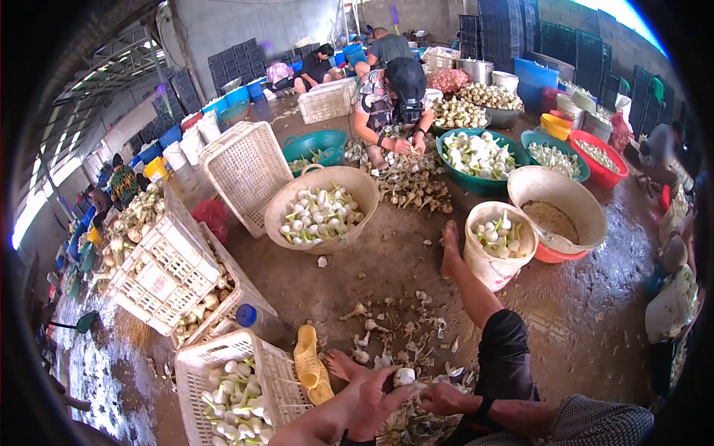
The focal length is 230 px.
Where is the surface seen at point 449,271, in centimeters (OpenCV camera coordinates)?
(33.2, 15.9, 83.7)

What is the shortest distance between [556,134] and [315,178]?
184.2 cm

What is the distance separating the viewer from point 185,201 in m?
1.95

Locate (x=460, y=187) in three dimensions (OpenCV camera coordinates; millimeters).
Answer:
(531, -237, 1162)

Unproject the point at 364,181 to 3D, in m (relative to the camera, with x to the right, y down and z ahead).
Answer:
(0.003, -0.239, 1.098)

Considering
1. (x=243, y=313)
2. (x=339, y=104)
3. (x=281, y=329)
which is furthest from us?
(x=339, y=104)

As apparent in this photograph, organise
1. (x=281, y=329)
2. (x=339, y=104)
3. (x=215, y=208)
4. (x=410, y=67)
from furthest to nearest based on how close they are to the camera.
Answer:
(x=339, y=104) > (x=215, y=208) > (x=410, y=67) > (x=281, y=329)

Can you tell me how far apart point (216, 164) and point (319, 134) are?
868 millimetres

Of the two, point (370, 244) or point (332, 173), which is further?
point (332, 173)

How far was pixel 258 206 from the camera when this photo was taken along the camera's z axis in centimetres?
134.1

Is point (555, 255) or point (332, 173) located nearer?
point (555, 255)

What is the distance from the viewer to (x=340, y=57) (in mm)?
5378

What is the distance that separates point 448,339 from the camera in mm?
700

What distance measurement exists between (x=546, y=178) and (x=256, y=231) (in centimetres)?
162.7

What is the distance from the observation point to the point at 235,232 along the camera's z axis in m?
1.38

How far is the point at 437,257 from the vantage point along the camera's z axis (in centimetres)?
92.6

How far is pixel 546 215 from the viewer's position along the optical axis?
35.31 inches

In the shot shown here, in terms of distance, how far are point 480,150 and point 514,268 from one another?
0.75m

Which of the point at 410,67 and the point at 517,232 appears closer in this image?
the point at 517,232

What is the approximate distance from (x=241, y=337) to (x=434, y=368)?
60.9cm

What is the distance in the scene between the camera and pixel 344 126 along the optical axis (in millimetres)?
2086

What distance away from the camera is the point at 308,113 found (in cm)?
228.7

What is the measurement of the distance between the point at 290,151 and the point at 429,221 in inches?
48.25
